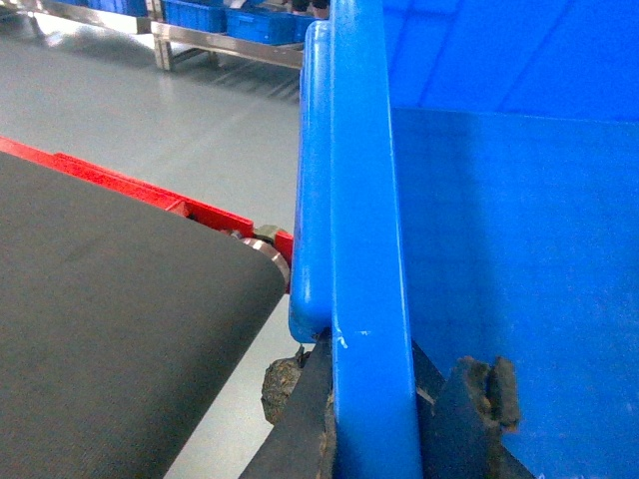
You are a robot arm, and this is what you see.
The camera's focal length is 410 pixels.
Does the spot at pixel (x=378, y=60) lie farther from the camera than the spot at pixel (x=425, y=431)? Return a boolean.
True
From where the camera stands, is the spot at pixel (x=521, y=371) or the spot at pixel (x=388, y=265) closer?
The spot at pixel (x=388, y=265)
Is the spot at pixel (x=224, y=216) less than 100 centimeters away from where the picture was taken? Return a boolean.
True
Need depth of the spot at pixel (x=517, y=343) from the camera. No need to be exact.
About 24 centimeters
In this image, is the spot at pixel (x=279, y=294) over 30 centimeters away from the camera? Return a boolean.
True
Measure the straight-line distance from the spot at pixel (x=425, y=431) to the spot at pixel (x=224, y=216). No need to be exact.
About 46 centimeters
